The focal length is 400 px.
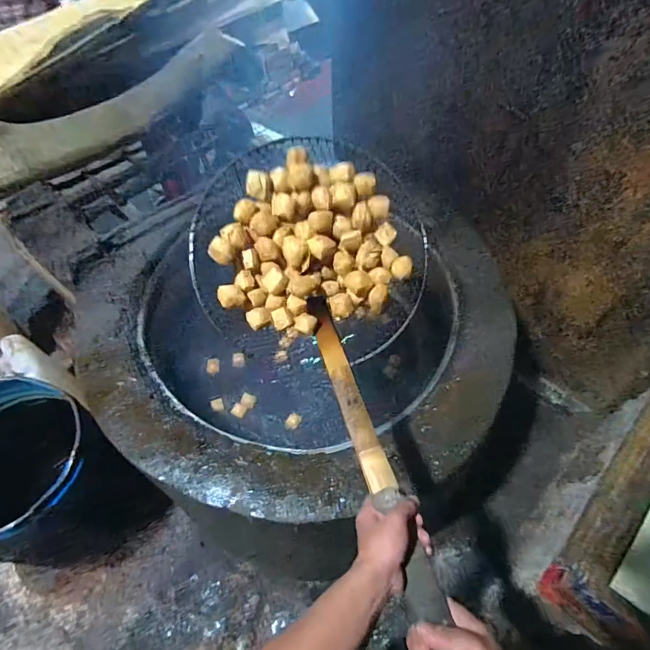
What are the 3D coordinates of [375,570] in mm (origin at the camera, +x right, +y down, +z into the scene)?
(57, 280, 425)

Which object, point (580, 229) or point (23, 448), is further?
point (580, 229)

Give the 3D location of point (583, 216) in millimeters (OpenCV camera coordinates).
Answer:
(757, -308, 1174)

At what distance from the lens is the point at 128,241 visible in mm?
1121

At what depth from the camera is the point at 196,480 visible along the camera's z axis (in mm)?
765

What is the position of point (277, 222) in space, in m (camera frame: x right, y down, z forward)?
(-0.077, -0.162, 0.669)

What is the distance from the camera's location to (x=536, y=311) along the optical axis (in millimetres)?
1501

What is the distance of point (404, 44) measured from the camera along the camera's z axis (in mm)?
1309

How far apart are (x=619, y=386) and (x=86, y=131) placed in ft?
5.92

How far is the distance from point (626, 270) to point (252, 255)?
3.669ft

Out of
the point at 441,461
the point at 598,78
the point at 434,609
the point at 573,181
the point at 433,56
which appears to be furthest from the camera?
the point at 433,56

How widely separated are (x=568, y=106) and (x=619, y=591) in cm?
110.8

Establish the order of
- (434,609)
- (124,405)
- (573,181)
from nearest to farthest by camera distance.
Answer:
(434,609)
(124,405)
(573,181)

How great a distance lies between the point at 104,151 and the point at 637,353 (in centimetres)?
167.0

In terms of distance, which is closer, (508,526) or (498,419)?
(508,526)

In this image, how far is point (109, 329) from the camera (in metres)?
0.97

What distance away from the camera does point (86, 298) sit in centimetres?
102.1

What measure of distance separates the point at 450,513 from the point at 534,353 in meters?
0.74

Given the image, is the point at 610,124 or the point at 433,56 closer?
the point at 610,124

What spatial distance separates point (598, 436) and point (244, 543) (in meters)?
1.19

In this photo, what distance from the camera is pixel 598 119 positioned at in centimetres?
102.5

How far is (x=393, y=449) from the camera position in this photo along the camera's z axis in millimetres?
797

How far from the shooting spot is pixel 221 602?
115.7 cm
